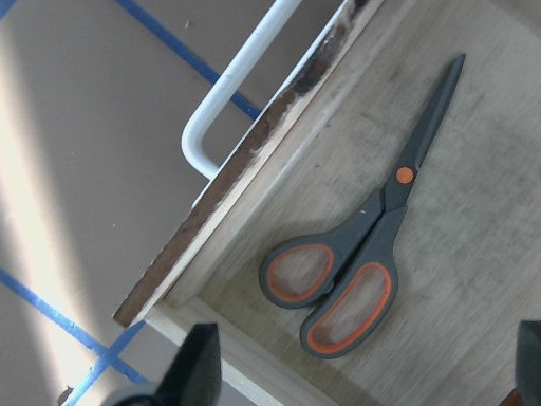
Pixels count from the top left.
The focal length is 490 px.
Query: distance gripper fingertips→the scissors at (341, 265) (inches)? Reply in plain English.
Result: The distance separating the scissors at (341, 265) from the fingertips is 5.1 inches.
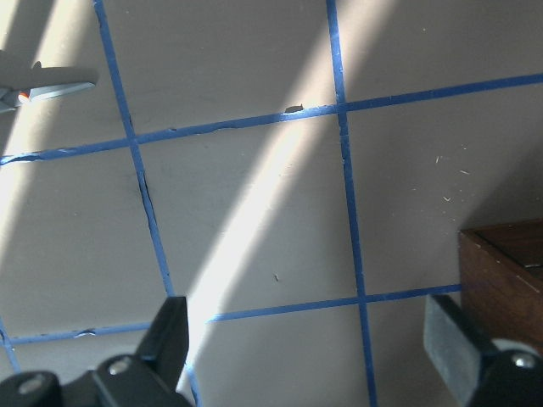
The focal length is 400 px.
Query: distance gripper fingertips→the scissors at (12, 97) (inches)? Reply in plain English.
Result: The distance separating the scissors at (12, 97) from the fingertips is 17.2 inches.
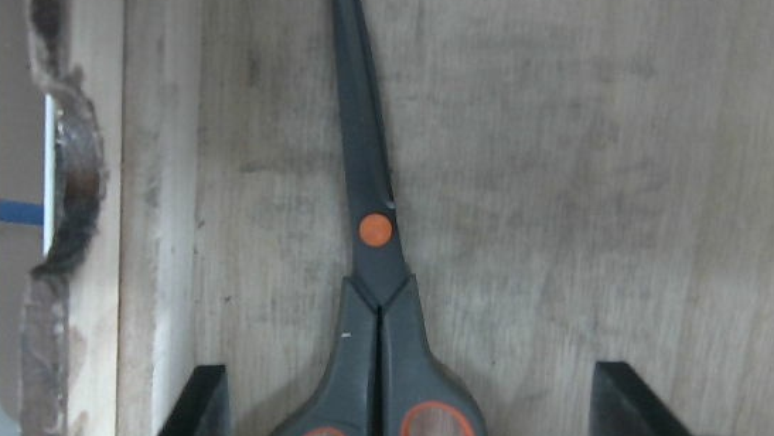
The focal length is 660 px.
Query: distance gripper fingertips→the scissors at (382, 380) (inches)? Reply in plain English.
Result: The distance separating the scissors at (382, 380) from the fingertips is 1.8 inches.
